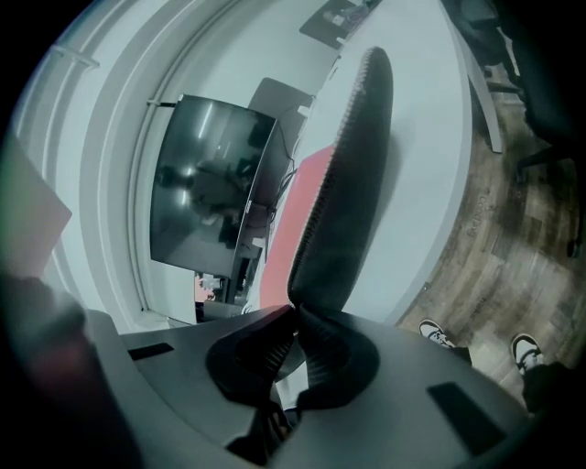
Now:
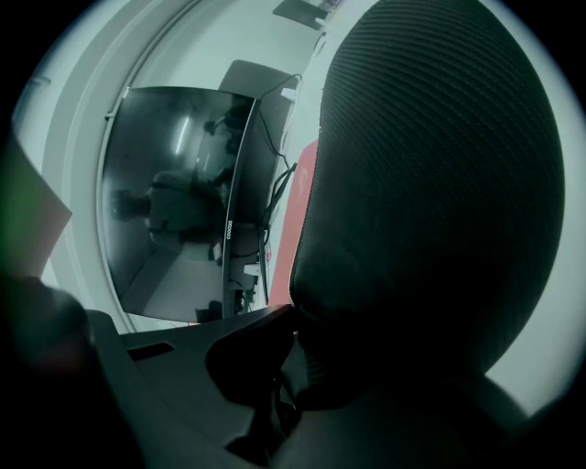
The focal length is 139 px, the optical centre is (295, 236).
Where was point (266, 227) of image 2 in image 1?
[274, 210]
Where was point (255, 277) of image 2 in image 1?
[260, 248]
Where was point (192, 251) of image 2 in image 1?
[217, 219]
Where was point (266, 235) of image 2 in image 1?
[273, 216]
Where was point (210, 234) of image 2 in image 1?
[233, 208]
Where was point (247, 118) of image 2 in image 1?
[269, 133]
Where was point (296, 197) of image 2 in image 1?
[293, 194]
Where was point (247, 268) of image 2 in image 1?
[255, 241]
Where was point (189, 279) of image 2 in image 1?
[212, 239]
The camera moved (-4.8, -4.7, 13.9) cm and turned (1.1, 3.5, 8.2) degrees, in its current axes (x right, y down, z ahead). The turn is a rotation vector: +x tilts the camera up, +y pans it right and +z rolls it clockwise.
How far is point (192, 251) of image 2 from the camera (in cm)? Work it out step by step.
Match in image 1: (217, 219)
Lens distortion: too large to triangulate
Depth ≈ 28.6 cm
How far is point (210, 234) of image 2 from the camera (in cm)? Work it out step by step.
Match in image 1: (233, 208)
Lens distortion: too large to triangulate
Depth ≈ 29.1 cm
